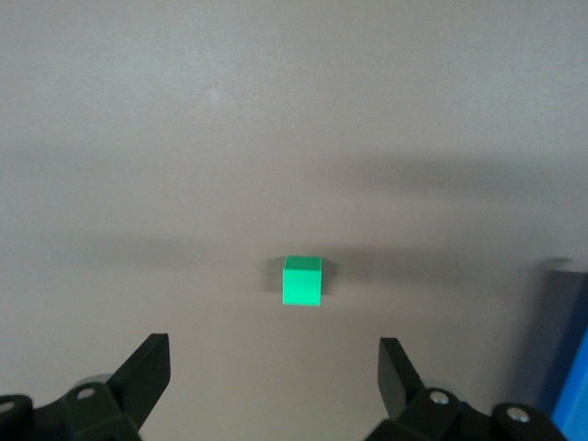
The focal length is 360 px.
**Question:** Work out how far the gripper fingertips are from the small rigid bright green cube at [303, 270].
**Answer:** 0.152 m

